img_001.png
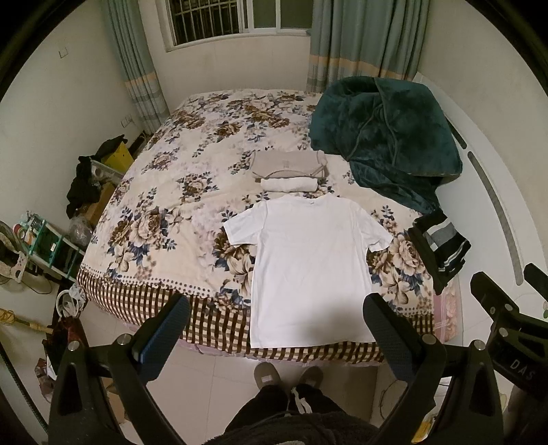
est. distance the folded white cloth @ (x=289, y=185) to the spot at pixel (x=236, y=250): 33.5 centimeters
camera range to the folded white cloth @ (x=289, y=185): 82.5 centimeters
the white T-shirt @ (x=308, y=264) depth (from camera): 67.4 centimeters
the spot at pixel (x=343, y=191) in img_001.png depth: 84.5 centimeters
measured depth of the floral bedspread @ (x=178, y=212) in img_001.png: 79.0 centimeters
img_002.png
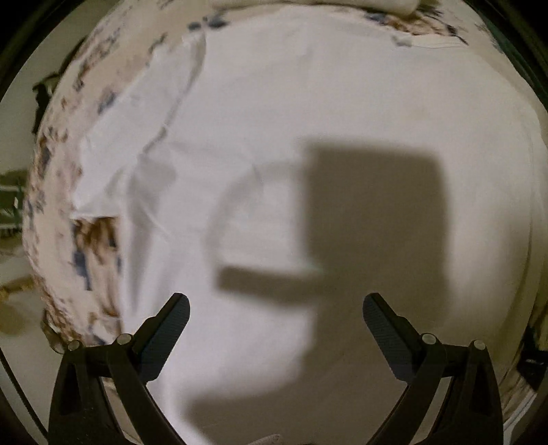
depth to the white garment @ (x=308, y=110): 11.2 centimeters
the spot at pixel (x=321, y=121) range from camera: 11.1 centimeters
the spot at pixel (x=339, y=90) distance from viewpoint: 10.6 centimeters
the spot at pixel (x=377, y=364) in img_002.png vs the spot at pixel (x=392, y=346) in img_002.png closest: the spot at pixel (x=392, y=346) in img_002.png
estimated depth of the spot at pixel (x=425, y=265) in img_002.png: 9.9 centimeters
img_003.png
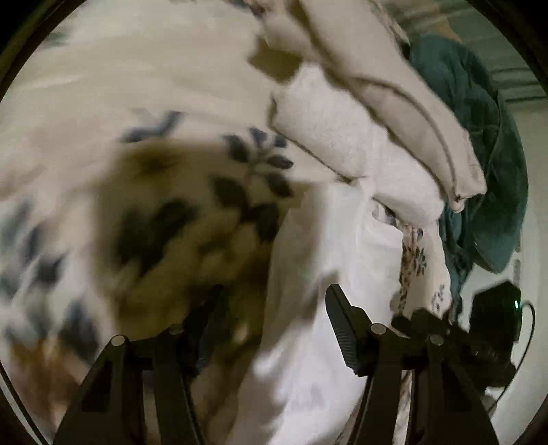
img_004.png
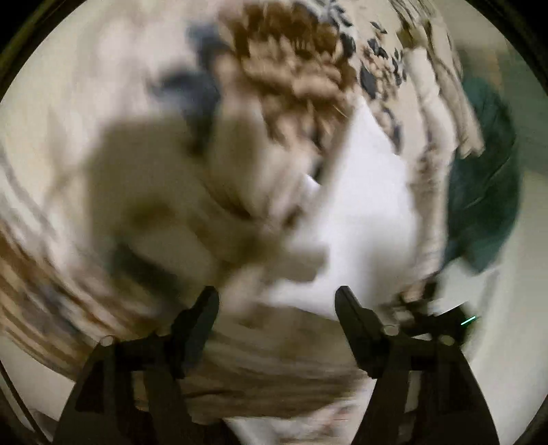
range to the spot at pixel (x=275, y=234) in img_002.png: 11.8 centimeters
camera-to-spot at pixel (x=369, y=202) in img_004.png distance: 18.7 centimeters
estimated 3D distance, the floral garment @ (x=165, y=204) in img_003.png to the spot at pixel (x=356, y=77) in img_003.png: 12.3 centimeters
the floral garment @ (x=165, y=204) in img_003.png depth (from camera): 8.6 centimeters
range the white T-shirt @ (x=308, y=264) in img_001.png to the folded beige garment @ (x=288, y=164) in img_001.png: 40.5 centimeters
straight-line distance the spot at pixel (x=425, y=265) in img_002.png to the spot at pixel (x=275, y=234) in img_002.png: 9.2 centimeters
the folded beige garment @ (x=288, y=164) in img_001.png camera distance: 81.6 centimeters
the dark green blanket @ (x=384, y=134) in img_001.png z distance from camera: 86.5 centimeters
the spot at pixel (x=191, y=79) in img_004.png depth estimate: 7.8 centimeters
